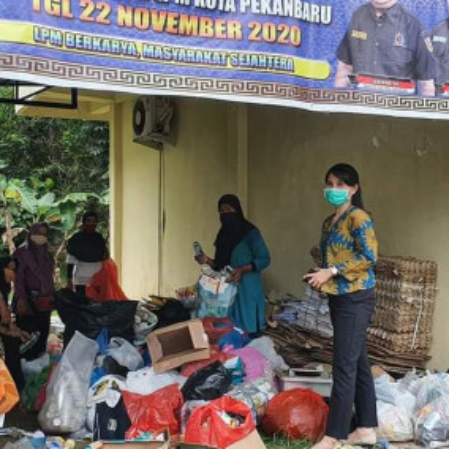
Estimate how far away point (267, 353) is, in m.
5.930
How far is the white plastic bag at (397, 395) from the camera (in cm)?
513.7
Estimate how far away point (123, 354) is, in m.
5.746
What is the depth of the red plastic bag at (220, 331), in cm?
626.6
